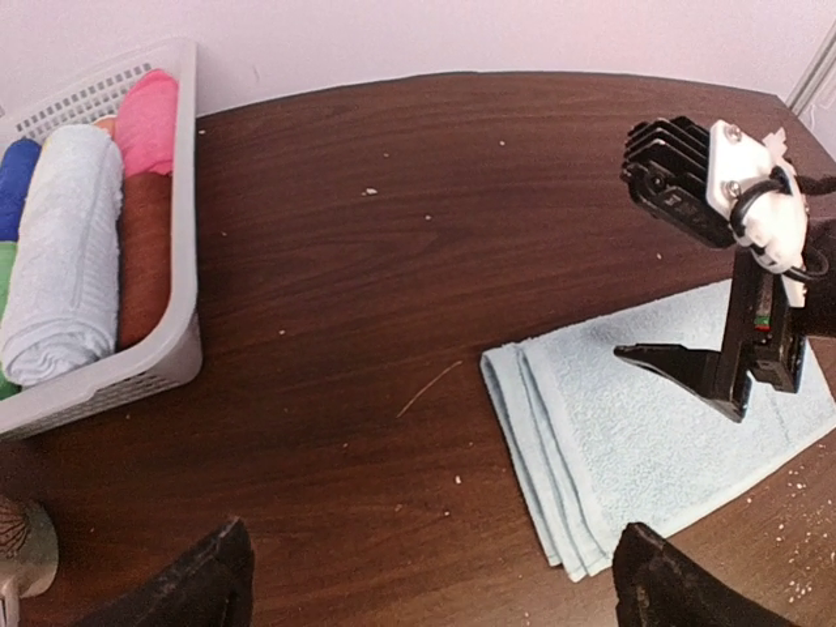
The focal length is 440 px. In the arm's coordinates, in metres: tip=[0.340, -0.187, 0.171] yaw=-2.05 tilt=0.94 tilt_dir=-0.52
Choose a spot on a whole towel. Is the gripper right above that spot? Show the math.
Whole towel: pixel (146, 212)
Going straight down, the gripper lands at: (417, 553)
Offset right in the picture ≈ -0.184 m
Offset up in the picture ≈ 0.183 m
Picture right, in the arm's axes = (cos(yaw), sin(yaw)) = (cos(-2.05), sin(-2.05)) = (-0.461, -0.887)
Picture up, in the arm's axes = (-sin(yaw), cos(yaw)) = (0.887, -0.461)
Move = offset right * picture right + offset up * picture up = -0.184 * (-0.461, -0.887) + 0.183 * (0.887, -0.461) = (0.247, 0.079) m
Target = tip + move = (0.340, -0.187) + (0.247, 0.079) = (0.587, -0.108) m
Length of the move = sqrt(0.247^2 + 0.079^2) = 0.259 m
Lined up (within 0.02 m)? 0.259 >= 0.02, so no
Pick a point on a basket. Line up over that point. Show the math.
Basket: pixel (173, 338)
Going straight down, the gripper lands at: (417, 553)
Offset right in the picture ≈ -0.112 m
Offset up in the picture ≈ 0.079 m
Picture right, in the arm's axes = (cos(yaw), sin(yaw)) = (cos(-2.05), sin(-2.05)) = (-0.461, -0.887)
Picture up, in the arm's axes = (-sin(yaw), cos(yaw)) = (0.887, -0.461)
Move = offset right * picture right + offset up * picture up = -0.112 * (-0.461, -0.887) + 0.079 * (0.887, -0.461) = (0.122, 0.063) m
Target = tip + move = (0.340, -0.187) + (0.122, 0.063) = (0.462, -0.124) m
Length of the move = sqrt(0.122^2 + 0.063^2) = 0.137 m
Already lined up (within 0.02 m)? 0.137 >= 0.02, so no
